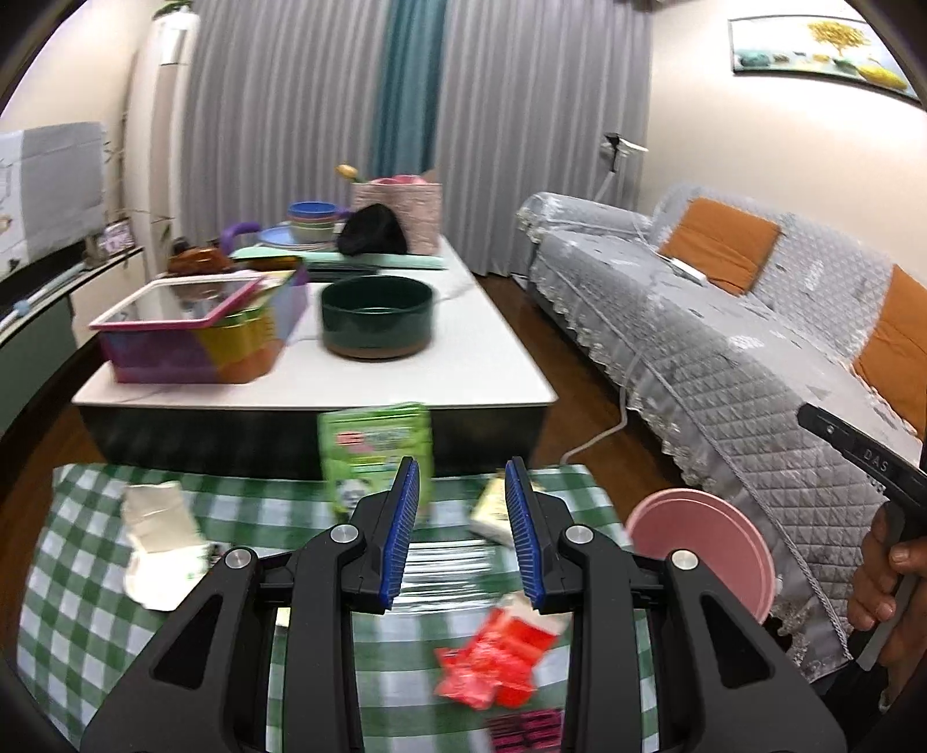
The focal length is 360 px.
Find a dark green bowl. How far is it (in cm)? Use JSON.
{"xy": [376, 321], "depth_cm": 35.9}
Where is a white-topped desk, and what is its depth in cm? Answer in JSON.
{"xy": [480, 358], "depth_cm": 41.2}
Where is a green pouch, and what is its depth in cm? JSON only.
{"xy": [376, 457], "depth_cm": 30.9}
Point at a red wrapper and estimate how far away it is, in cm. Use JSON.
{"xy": [499, 660], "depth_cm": 20.4}
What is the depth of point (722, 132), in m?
1.14
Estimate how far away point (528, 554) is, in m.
0.08
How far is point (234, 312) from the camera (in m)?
0.29
